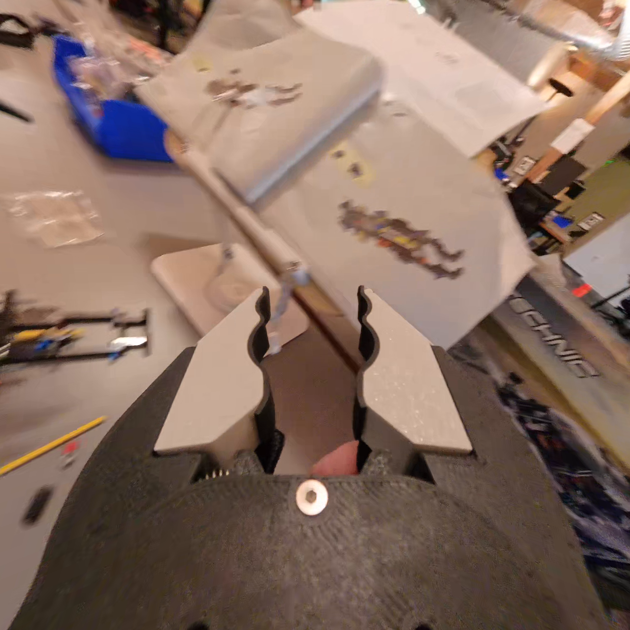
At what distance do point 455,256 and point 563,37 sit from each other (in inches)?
291.74

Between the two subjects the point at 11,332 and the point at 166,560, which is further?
the point at 11,332

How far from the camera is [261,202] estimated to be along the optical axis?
0.916 ft

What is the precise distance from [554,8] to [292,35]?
24.286ft

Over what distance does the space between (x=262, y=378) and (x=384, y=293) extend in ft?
0.662

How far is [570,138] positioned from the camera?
4457mm

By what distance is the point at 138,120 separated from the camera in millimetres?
473

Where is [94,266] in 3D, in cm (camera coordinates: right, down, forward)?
(-29.7, -6.5, 35.7)

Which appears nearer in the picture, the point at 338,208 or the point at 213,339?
the point at 213,339

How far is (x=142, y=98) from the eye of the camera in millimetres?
335

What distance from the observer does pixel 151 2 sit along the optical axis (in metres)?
3.610

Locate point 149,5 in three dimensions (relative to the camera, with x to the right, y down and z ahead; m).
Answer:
(-2.277, -4.245, 3.628)

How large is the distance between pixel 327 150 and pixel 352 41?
0.509 feet

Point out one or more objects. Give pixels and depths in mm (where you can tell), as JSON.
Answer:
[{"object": "clear plastic bag", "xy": [54, 218]}, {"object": "black lego chassis", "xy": [68, 334], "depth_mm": 289}]

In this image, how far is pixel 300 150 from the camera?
26.7cm

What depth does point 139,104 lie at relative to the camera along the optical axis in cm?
47.8

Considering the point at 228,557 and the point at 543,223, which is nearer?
the point at 228,557

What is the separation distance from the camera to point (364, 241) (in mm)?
261
